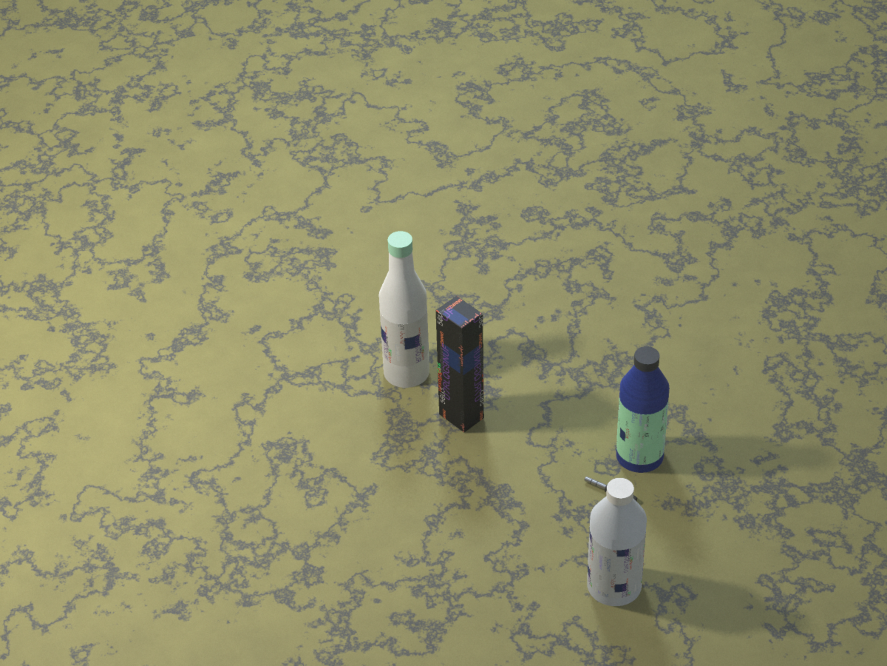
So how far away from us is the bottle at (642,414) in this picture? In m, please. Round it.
2.4
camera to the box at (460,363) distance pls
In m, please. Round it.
2.4
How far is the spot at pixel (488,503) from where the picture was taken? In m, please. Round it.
2.4
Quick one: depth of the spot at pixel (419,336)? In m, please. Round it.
2.5
